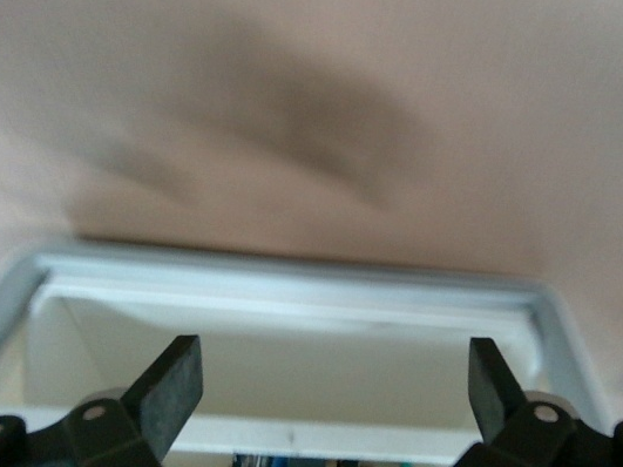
Where's the shallow white tray @ column 290, row 286 relative to the claw, left or right?
(a) left
(b) right
-> a
What advance is still needed to bring the fingertips level with the shallow white tray @ column 290, row 286?
(a) 0.12 m
(b) 0.04 m
(c) 0.07 m
-> c
